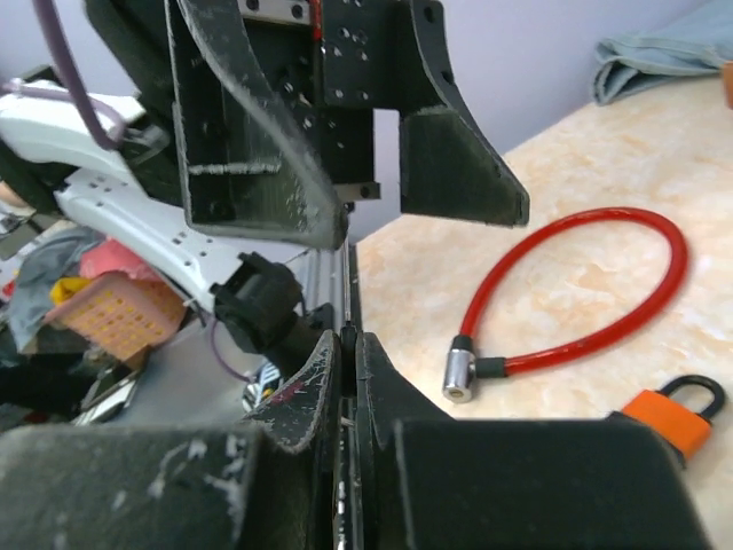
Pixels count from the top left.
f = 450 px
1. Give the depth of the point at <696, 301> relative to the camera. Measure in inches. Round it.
about 13 inches
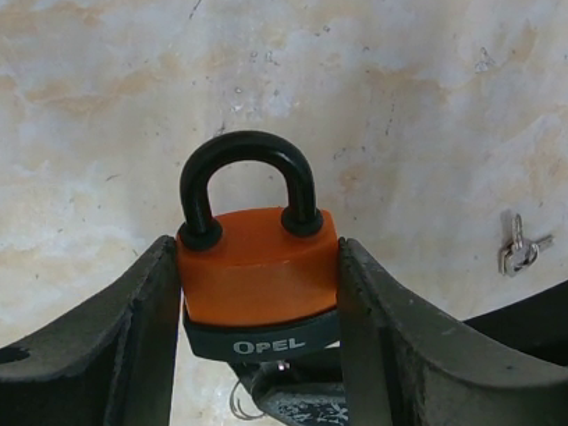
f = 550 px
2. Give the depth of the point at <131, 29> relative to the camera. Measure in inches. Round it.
about 8 inches
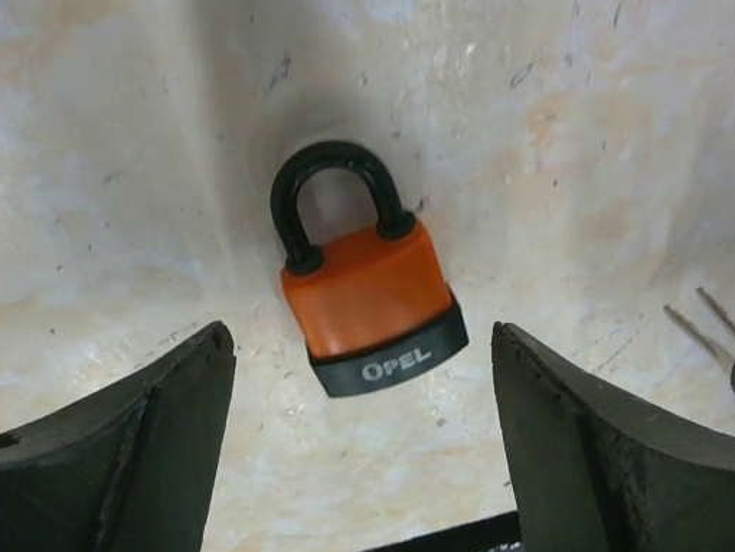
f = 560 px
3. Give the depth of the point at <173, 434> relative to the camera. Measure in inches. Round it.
about 4 inches
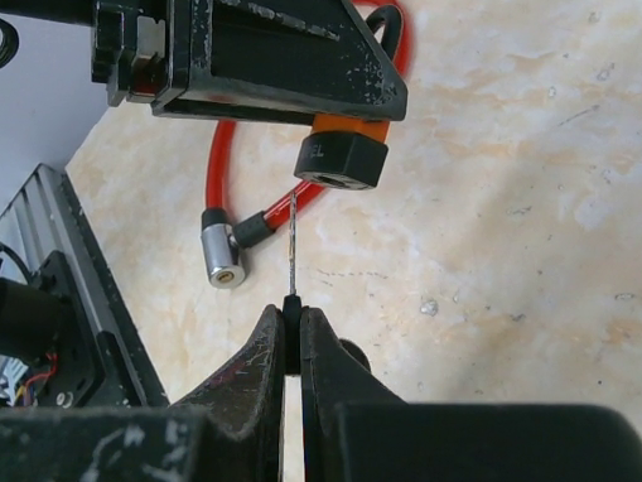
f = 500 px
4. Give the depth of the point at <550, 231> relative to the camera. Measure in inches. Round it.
about 9 inches
